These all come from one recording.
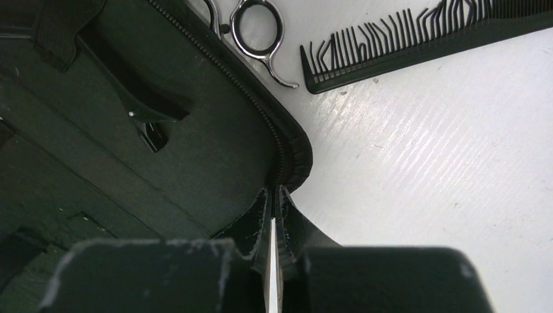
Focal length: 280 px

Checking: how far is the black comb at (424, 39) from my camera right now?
131 mm

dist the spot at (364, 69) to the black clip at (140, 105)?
113 mm

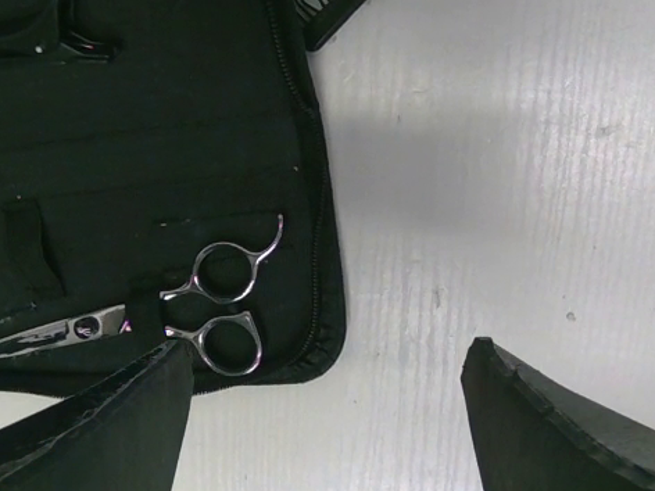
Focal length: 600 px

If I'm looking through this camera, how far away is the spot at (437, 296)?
233 mm

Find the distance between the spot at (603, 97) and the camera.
206 mm

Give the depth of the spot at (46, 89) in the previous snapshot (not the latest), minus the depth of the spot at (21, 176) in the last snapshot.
-99 mm

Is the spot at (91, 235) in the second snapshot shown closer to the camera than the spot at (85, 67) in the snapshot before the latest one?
No

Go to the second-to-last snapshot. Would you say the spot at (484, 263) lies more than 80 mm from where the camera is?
Yes

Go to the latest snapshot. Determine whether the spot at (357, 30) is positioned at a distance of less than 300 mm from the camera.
Yes

